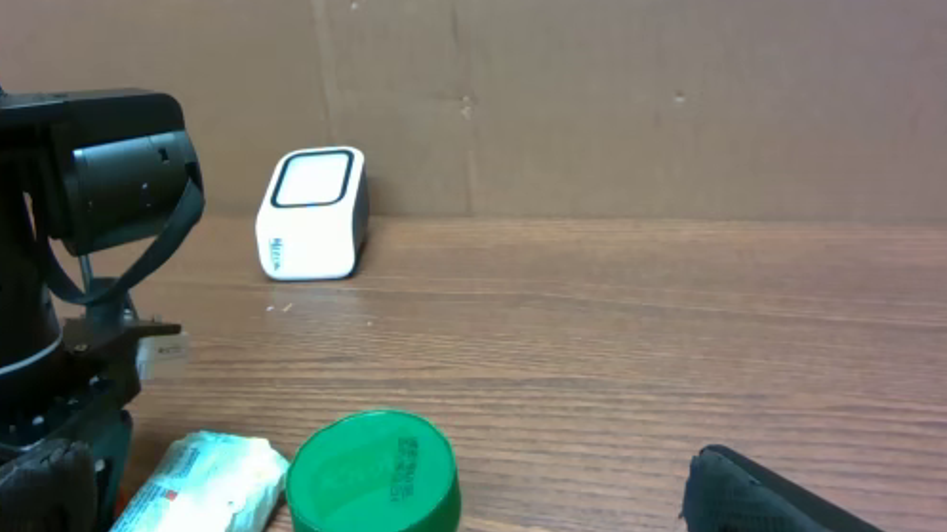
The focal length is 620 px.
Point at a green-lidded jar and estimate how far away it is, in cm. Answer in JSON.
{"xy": [374, 491], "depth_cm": 22.6}
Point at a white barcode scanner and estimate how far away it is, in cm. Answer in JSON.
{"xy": [311, 224], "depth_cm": 54.3}
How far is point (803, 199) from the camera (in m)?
0.541
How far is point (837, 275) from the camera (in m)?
0.465
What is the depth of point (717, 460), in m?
0.087
